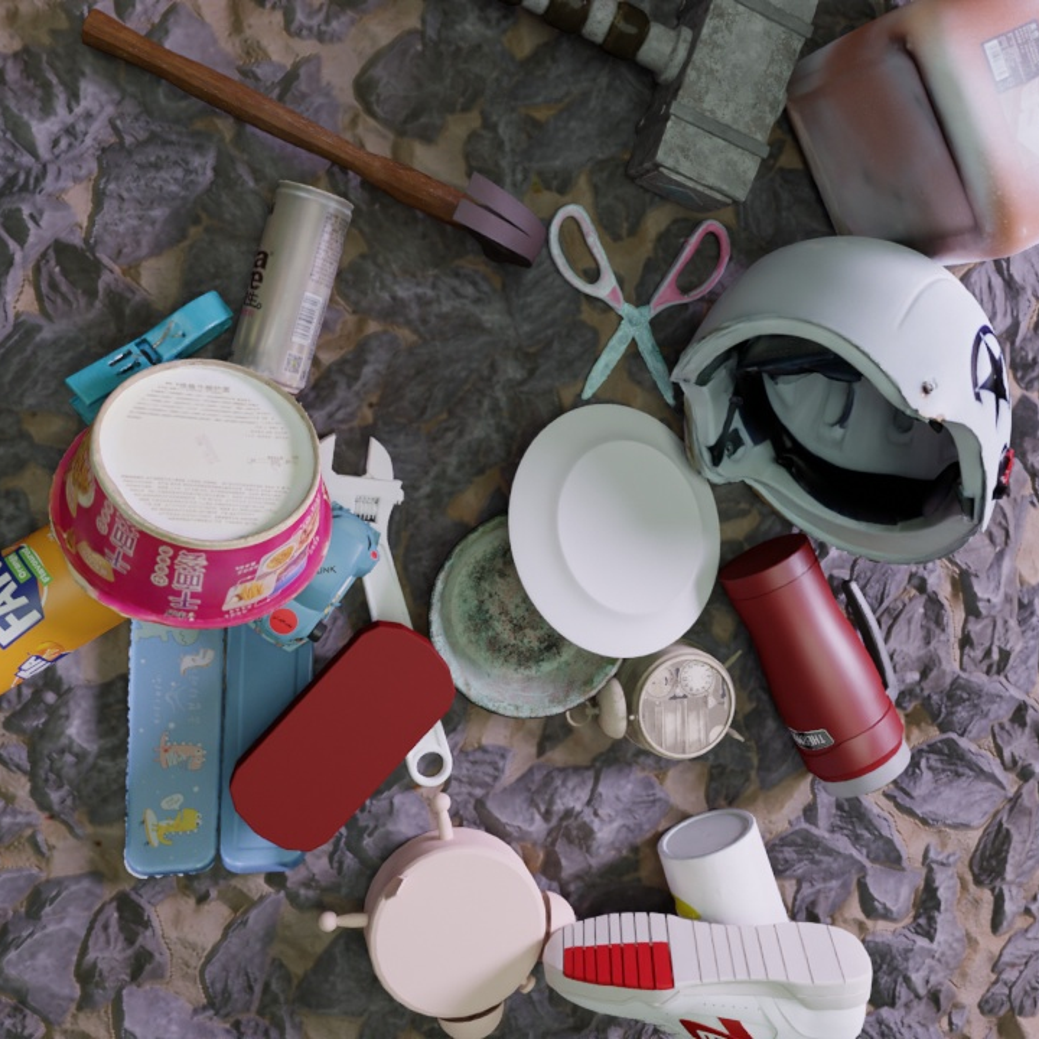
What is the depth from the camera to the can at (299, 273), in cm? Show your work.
Edges: (317, 188), (265, 377)
True span parallel to the image plane ≈ 13.4 cm
Span in the image = √((317 - 265)² + (377 - 188)²) = 196 px
Focal length ≈ 1320 px
Distance = focal length × true span / span in the image = 1320 × 13.4 / 196 = 90.2 cm
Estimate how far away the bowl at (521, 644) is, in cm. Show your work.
Edges: (454, 547), (582, 703)
True span parallel to the image plane ≈ 15.0 cm
Span in the image = √((582 - 454)² + (703 - 547)²) = 202 px
Distance = focal length × true span / span in the image = 1320 × 15.0 / 202 = 98.0 cm
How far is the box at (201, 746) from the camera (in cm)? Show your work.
Edges: (233, 627), (233, 873)
True span parallel to the image plane ≈ 17.5 cm
Span in the image = 873 - 627 = 246 px
Distance = focal length × true span / span in the image = 1320 × 17.5 / 246 = 93.9 cm
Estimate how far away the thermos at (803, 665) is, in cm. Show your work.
Edges: (770, 538), (880, 787)
True span parallel to the image plane ≈ 21.5 cm
Span in the image = √((880 - 770)² + (787 - 538)²) = 272 px
Distance = focal length × true span / span in the image = 1320 × 21.5 / 272 = 104.3 cm
